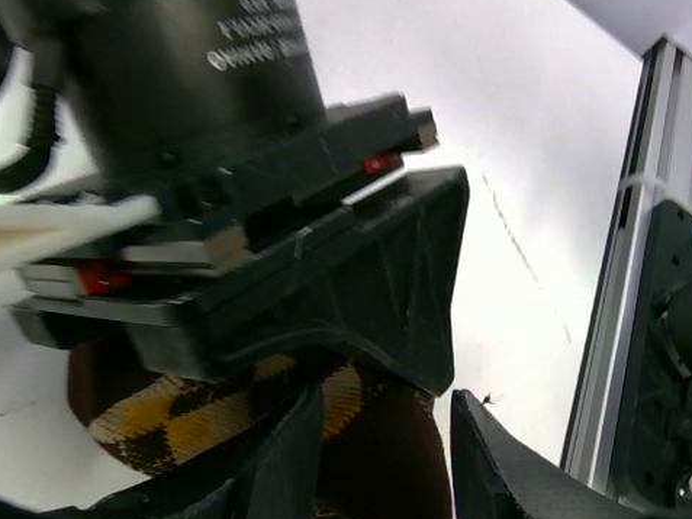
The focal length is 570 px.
Input: What is the Euclidean distance from the gripper fingertips to the socks at (382, 467)?
Output: 28 mm
